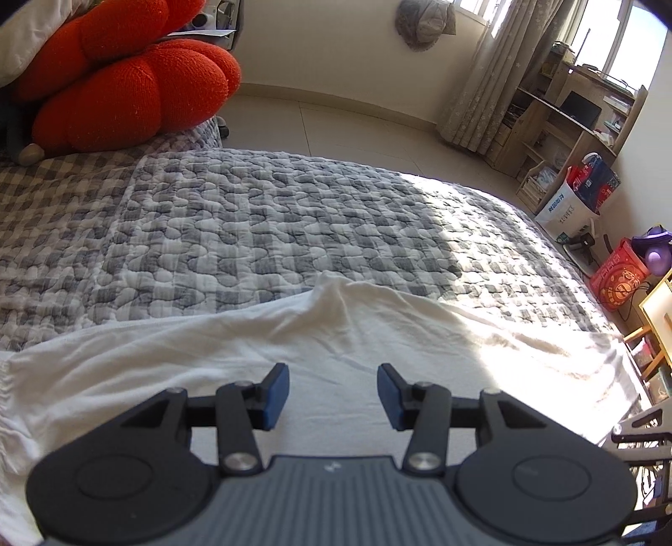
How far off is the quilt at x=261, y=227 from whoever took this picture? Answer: 10.7 inches
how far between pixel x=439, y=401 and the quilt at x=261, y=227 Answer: 8.9 inches
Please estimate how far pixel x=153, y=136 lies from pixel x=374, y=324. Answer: 15.7 inches
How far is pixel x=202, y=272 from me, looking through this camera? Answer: 8.7 inches
